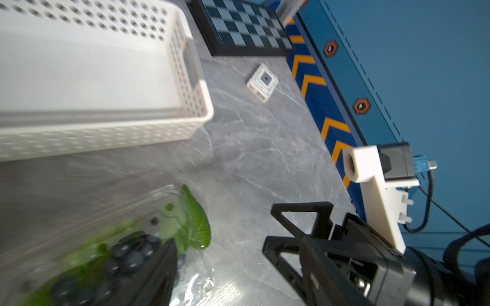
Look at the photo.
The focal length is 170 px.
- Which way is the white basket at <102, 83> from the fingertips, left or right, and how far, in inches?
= left: 8.4
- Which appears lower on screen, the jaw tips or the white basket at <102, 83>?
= The jaw tips
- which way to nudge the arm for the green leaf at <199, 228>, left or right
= left
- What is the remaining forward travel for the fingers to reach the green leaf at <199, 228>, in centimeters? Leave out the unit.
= 8.9
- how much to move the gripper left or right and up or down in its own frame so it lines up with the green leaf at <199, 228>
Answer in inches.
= left: 2.0; down: 3.6
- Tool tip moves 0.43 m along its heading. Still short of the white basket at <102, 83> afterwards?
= No
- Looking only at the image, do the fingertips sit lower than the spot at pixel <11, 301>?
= No
